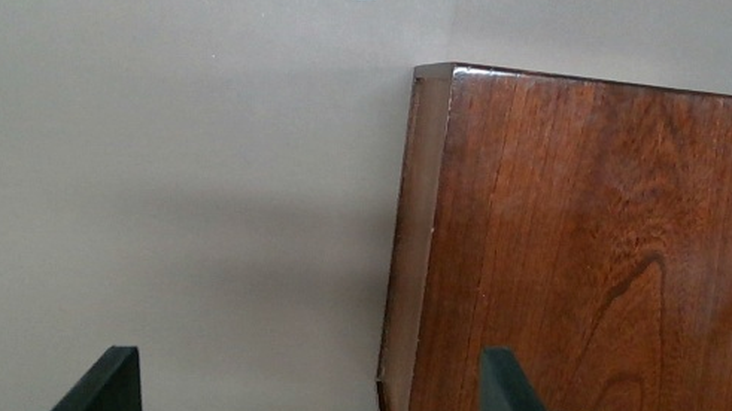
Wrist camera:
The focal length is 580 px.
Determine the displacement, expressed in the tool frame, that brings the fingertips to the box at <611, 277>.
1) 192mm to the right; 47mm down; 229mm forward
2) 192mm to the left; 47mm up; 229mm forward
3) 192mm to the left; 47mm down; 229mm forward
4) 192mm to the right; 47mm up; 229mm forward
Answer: 1
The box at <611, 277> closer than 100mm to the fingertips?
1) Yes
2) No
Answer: 2
